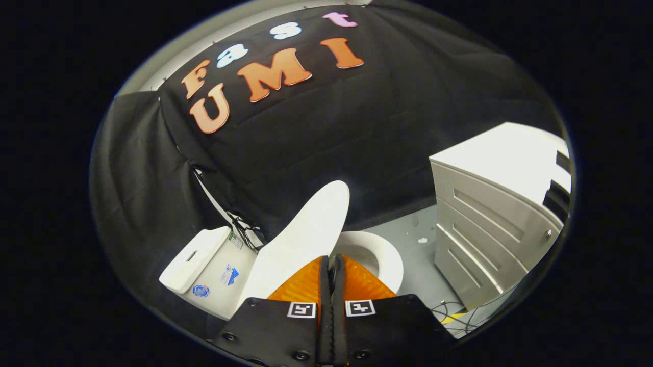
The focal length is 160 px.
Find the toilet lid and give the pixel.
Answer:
(306, 232)

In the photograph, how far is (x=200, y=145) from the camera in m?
0.899

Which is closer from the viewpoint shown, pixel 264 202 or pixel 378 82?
pixel 378 82

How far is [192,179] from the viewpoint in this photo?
3.067 feet

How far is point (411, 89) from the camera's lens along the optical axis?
0.713m

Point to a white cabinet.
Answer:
(490,219)

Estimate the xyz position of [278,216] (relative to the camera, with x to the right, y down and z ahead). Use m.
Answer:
(-0.394, 0.261, 1.162)

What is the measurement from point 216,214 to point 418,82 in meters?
1.824

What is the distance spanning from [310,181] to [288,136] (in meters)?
0.345

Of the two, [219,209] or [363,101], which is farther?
[219,209]

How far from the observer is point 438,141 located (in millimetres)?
864

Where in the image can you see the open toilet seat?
(390, 260)

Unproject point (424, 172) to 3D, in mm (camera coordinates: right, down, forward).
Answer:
(624, -110, 975)

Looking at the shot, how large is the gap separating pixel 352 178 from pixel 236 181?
813 mm

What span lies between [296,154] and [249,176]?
1.244 ft

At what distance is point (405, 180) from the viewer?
1008 mm

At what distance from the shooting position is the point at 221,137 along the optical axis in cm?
87.6

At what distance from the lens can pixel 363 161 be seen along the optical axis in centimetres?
95.4

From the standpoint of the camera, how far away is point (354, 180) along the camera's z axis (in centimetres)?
101.4

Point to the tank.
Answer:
[201, 265]
